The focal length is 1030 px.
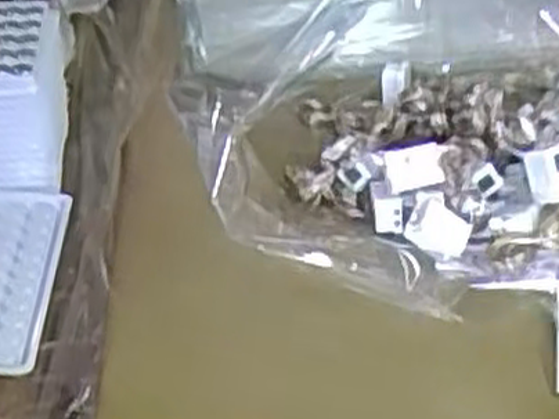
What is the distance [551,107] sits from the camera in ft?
1.677

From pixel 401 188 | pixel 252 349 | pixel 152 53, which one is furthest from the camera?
pixel 152 53

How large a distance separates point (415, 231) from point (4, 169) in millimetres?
221

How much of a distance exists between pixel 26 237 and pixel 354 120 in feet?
0.598

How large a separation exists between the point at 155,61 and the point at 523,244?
0.884 feet

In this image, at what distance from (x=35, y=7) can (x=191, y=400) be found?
10.40 inches

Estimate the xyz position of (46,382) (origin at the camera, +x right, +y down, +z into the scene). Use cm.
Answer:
(-10.7, 8.0, 47.0)

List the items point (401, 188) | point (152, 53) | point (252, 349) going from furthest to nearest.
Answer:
point (152, 53) → point (401, 188) → point (252, 349)

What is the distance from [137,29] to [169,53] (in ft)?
0.179

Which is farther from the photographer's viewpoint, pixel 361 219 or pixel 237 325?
pixel 361 219

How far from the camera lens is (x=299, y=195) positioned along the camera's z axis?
1.694ft

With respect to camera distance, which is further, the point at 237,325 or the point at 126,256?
the point at 126,256

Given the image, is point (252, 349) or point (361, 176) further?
point (361, 176)

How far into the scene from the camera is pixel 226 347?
1.460 feet

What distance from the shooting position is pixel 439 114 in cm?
51.6

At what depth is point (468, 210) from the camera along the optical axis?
1.579ft

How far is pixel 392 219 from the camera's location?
1.612 ft

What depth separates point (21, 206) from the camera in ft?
1.776

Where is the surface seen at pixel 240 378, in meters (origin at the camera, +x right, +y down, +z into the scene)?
(-0.016, 0.070, 0.429)

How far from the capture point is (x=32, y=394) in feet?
1.527

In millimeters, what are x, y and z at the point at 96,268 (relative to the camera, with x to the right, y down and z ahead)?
(-93, 30, 520)

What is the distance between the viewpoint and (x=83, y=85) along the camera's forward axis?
66.4 centimetres
